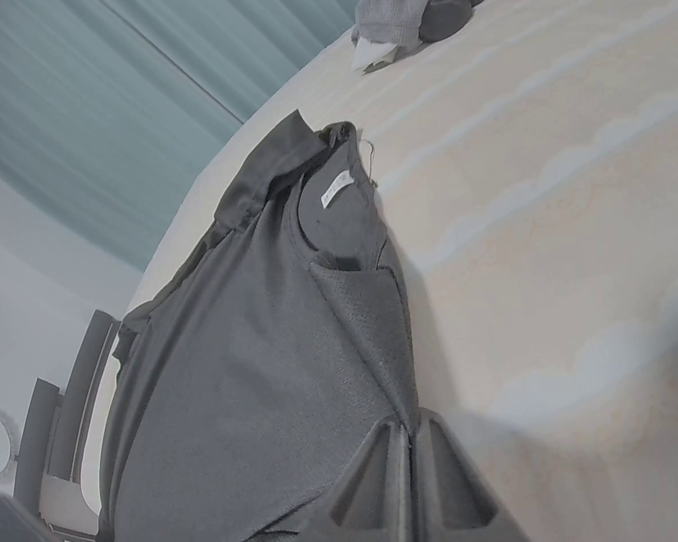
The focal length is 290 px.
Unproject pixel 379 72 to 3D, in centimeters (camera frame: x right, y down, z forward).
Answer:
(4.0, -24.5, 31.9)

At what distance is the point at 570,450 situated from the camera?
5.6 centimetres

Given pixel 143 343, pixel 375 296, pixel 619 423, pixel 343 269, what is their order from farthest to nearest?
pixel 143 343 → pixel 343 269 → pixel 375 296 → pixel 619 423

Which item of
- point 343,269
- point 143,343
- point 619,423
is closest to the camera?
point 619,423

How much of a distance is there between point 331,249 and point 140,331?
434 millimetres

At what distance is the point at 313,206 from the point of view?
8.73 inches

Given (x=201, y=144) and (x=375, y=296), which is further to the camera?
(x=201, y=144)

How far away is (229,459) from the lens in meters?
0.155

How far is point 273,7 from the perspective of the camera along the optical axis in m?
1.096

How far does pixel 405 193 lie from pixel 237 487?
0.190m

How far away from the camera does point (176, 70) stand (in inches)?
50.53

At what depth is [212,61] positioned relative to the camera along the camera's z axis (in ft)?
4.171

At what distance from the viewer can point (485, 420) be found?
0.258ft

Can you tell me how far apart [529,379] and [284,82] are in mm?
1680

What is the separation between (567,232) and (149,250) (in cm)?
267.0

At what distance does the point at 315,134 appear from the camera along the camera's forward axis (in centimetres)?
26.2

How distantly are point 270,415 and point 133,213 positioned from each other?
2361mm

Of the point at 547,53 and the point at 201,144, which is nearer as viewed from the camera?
the point at 547,53

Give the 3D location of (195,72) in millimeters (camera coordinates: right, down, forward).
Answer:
(-787, -997, 1303)

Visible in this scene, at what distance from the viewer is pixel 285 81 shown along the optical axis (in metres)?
1.371

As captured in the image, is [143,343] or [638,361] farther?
[143,343]

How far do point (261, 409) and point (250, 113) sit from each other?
1685 millimetres

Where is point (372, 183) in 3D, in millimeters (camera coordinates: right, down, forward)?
(22, -60, 197)
